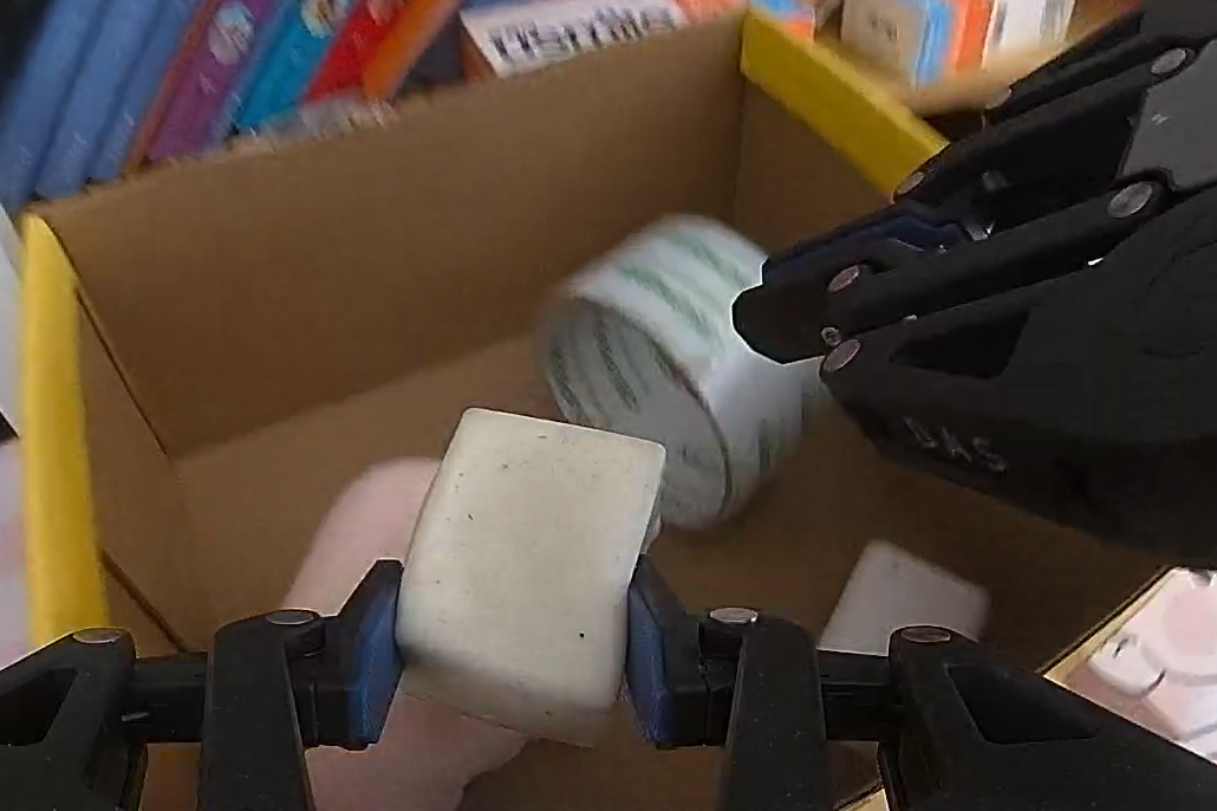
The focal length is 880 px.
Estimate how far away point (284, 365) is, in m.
0.291
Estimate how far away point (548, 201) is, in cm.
28.6
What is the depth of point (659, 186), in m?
0.299
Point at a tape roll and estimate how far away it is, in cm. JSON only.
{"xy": [645, 356], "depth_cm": 22.2}
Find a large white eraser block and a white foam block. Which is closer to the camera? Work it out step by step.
Large white eraser block: pixel (533, 521), depth ≈ 14.0 cm
White foam block: pixel (895, 591), depth ≈ 22.9 cm
Depths: 14.0 < 22.9
Answer: large white eraser block
